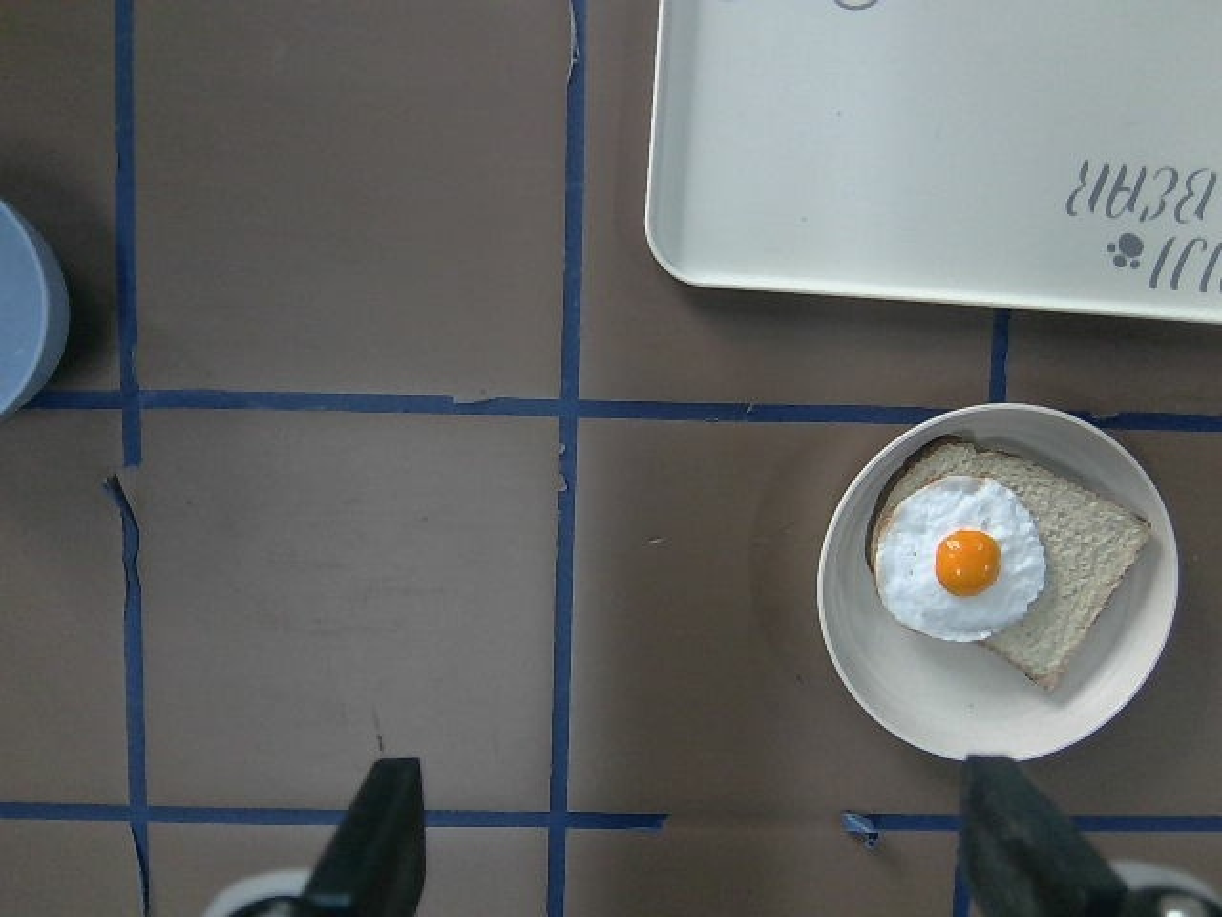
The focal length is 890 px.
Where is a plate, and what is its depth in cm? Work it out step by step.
Pixel: (951, 698)
Opposite edges: (818, 581), (1177, 581)
Size in pixels = 1177 - 818 = 359 px
Real size ≈ 19.9 cm
Depth = focal length × real size / size in pixels = 890 × 19.9 / 359 = 49.3 cm
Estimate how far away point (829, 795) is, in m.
0.518
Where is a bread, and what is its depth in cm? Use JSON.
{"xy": [1093, 535], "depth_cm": 48.5}
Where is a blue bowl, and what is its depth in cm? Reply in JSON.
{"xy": [31, 277], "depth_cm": 46.1}
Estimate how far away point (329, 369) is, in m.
0.488
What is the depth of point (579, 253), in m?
0.486
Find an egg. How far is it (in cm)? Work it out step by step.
Pixel: (961, 568)
Opposite edges: (881, 598), (1034, 522)
Size in pixels = √((1034 - 881)² + (598 - 522)²) = 171 px
Real size ≈ 9.3 cm
Depth = focal length × real size / size in pixels = 890 × 9.3 / 171 = 48.4 cm
